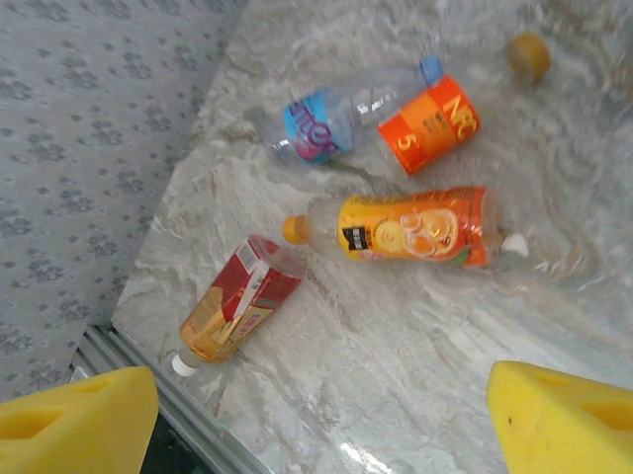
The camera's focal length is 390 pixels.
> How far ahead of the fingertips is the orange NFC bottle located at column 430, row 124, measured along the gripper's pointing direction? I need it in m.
0.269 metres
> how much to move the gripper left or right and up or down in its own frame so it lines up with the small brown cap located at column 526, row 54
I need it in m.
right: 0.174 metres and up: 0.074 metres
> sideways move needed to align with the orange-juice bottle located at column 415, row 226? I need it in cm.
right: 7.8 centimetres
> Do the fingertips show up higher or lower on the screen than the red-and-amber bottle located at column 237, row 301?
lower
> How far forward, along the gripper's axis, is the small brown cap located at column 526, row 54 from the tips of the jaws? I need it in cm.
28.3 centimetres
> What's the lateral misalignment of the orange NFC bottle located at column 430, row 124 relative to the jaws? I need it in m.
right: 0.096 metres
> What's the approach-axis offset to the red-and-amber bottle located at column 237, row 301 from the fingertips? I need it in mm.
257 millimetres
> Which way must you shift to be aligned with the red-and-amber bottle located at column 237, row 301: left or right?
left
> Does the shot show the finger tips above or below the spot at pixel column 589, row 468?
above
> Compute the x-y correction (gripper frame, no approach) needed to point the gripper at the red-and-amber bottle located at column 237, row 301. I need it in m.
left: 0.081 metres and down: 0.154 metres
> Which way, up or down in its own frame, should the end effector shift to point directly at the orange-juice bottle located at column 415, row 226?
down
